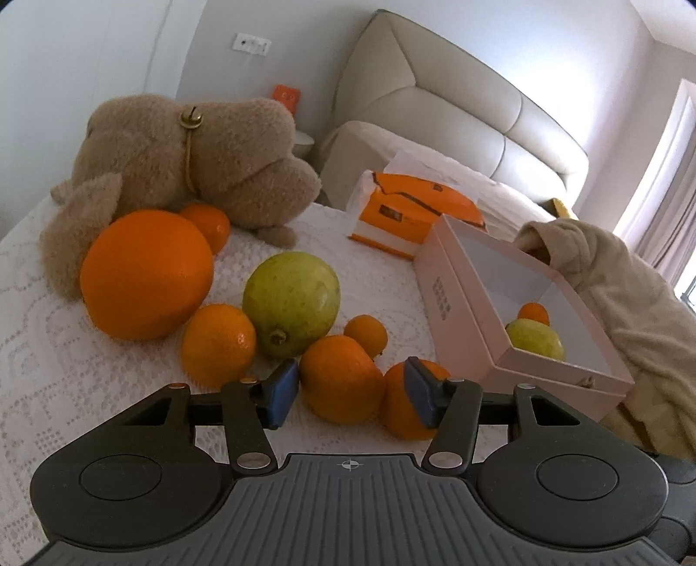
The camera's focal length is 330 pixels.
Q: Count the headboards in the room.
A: There is one headboard.
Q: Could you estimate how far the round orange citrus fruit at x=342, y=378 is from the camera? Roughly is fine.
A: Around 153 millimeters
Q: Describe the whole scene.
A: Orange and green round fruits sit on a white patterned surface beside a brown plush toy, an orange and white package and an open pink box. A black gripper is in the foreground, and a bed with a padded headboard stands against a pale wall behind. A beige cloth is draped by the box, and there is a curtained window on the right.
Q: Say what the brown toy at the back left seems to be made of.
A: Soft, fuzzy plush fabric
